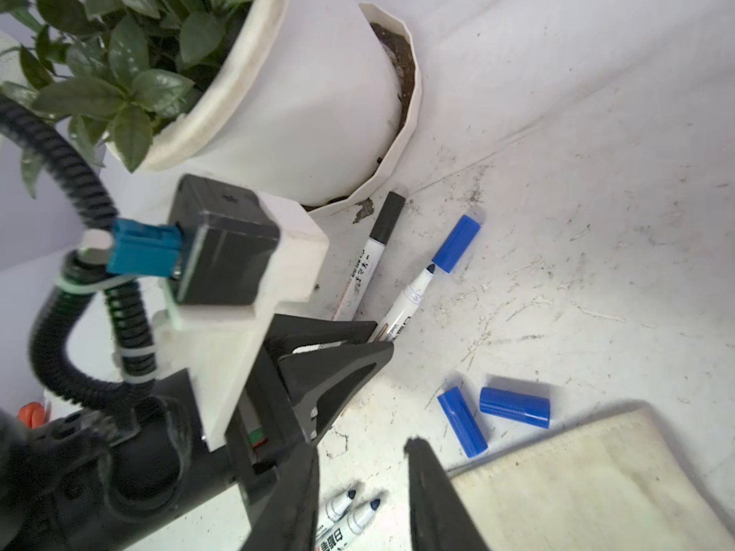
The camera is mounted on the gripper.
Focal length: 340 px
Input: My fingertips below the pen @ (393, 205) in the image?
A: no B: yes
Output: B
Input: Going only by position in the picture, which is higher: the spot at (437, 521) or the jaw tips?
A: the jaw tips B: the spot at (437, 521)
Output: A
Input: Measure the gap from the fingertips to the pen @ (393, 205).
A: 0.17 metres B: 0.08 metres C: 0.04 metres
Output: A
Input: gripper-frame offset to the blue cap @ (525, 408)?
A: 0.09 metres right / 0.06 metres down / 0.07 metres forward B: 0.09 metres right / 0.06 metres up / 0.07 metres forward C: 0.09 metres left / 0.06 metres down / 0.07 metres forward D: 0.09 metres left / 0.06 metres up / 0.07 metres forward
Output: A
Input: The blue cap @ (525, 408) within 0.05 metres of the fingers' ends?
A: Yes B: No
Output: B
